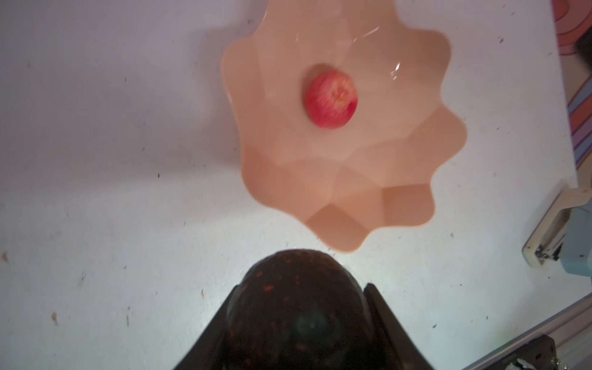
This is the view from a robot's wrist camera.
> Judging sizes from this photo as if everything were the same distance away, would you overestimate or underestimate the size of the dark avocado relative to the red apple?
Overestimate
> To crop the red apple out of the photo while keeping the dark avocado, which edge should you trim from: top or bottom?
Top
